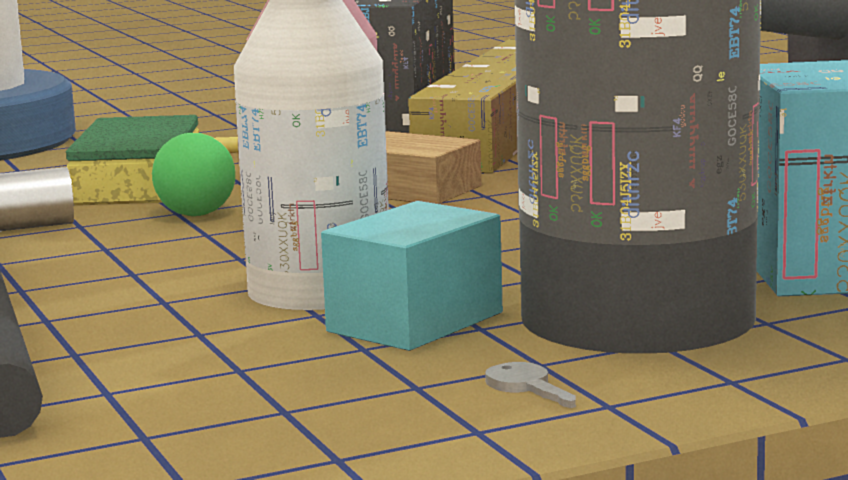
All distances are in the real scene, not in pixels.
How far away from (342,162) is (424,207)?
0.118 feet

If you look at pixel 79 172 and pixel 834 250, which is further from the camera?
pixel 79 172

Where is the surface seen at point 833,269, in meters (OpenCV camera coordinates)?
(0.159, 0.011, 0.679)

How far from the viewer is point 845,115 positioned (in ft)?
2.178

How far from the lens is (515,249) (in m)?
0.763

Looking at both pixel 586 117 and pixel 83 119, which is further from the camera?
pixel 83 119

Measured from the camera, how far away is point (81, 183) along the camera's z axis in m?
0.866

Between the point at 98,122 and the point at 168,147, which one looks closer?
the point at 168,147

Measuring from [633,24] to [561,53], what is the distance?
2.8cm

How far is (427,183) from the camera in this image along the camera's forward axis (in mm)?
845

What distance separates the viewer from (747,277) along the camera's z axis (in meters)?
0.635

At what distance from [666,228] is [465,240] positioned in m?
0.079

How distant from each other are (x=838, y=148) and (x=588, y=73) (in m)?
0.123

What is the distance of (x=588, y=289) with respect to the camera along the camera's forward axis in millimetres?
621

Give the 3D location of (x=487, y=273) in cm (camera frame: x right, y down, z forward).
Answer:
(2.4, 1.3, 66.2)

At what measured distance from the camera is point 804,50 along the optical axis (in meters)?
0.858

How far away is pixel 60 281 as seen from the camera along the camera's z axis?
2.421 feet
